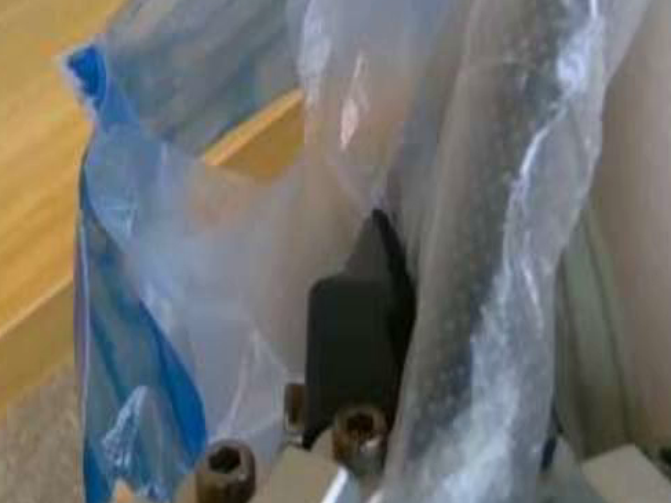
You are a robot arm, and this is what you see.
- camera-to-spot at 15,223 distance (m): 0.34
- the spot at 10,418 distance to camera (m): 0.40
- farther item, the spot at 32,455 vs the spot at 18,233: spot at 32,455
